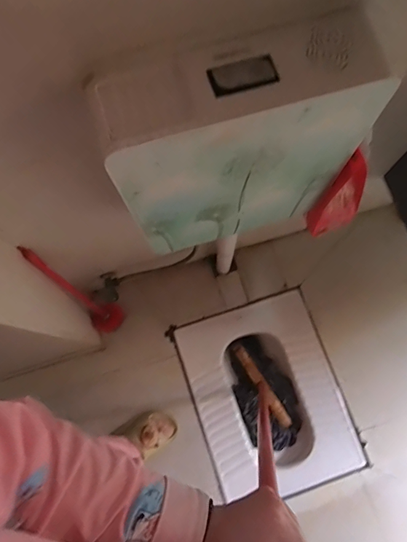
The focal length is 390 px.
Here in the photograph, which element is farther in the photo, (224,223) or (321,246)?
(321,246)

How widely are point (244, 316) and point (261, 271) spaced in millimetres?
165

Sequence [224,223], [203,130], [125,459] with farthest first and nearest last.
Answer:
[224,223] > [203,130] > [125,459]

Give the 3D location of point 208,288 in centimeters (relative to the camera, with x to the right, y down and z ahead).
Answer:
(1.8, 5.7, 129.3)

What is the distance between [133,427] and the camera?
1202mm

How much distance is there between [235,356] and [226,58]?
106.3cm

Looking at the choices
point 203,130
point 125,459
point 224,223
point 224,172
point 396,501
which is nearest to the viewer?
point 125,459

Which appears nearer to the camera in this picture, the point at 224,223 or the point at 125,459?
the point at 125,459

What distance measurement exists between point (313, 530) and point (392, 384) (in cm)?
49.7

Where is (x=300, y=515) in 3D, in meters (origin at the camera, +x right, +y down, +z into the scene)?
(0.291, 0.729, 1.168)

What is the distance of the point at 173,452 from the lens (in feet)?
3.905

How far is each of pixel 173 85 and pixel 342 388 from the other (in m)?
1.117

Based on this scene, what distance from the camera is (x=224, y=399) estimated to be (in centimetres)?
125.5

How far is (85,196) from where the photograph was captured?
2.615ft

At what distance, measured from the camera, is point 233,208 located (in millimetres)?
675

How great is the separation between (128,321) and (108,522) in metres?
0.998

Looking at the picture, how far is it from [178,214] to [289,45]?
0.294 metres

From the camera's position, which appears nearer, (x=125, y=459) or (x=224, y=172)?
(x=125, y=459)

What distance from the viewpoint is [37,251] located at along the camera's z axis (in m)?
0.875

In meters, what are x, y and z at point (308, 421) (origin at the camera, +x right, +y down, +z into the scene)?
(0.337, 0.482, 1.252)

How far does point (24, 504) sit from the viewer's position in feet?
0.970

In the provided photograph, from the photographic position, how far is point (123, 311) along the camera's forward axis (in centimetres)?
129.5

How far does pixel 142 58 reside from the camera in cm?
44.8
